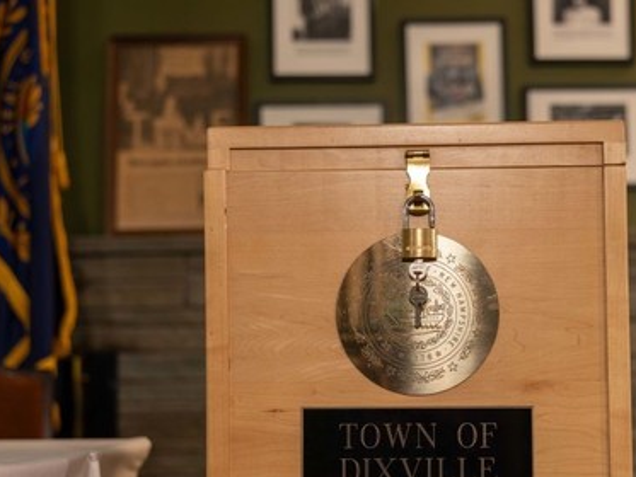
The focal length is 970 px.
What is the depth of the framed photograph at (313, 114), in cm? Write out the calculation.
Edges: (258, 115), (384, 113)
Physical size ≈ 39.0 cm
Size in the image = √((384 − 258)² + (115 − 113)²) = 126 px
Depth = focal length × physical size / size in the image = 970 × 39.0 / 126 = 300.2 cm
